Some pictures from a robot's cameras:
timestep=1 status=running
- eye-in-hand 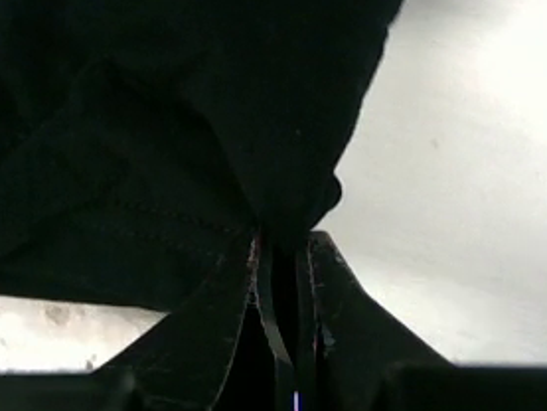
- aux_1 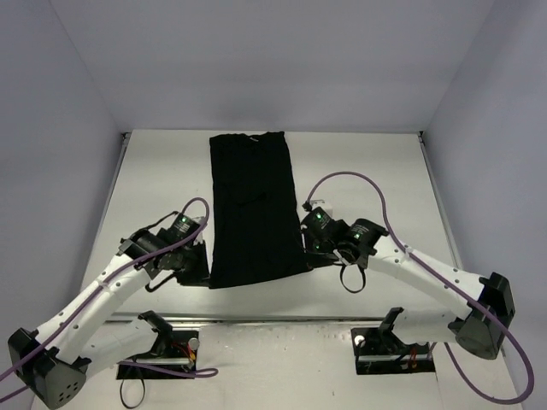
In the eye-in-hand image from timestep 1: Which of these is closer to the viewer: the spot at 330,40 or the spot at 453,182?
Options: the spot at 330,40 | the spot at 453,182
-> the spot at 330,40
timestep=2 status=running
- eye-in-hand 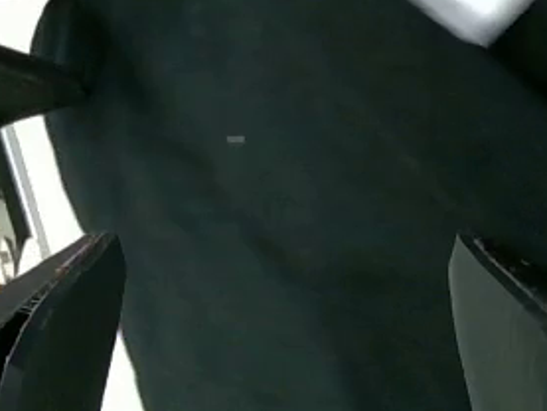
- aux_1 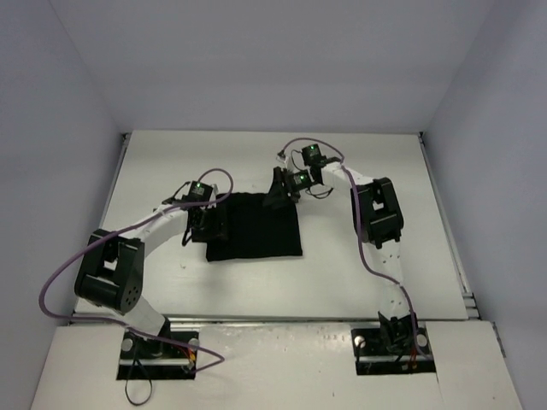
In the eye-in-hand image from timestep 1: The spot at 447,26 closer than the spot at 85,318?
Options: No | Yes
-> Yes
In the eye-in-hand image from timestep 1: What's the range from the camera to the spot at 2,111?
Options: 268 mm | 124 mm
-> 268 mm
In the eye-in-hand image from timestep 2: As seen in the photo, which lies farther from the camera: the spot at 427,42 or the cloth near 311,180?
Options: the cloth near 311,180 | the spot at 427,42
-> the cloth near 311,180
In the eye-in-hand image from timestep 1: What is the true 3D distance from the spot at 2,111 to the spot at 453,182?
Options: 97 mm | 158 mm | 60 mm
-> 158 mm
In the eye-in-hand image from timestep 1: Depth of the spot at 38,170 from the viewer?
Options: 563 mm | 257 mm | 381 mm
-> 257 mm
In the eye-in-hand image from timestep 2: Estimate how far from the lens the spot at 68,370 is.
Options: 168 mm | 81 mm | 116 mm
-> 116 mm
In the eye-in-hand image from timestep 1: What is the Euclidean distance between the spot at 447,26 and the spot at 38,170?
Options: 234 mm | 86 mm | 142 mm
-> 142 mm
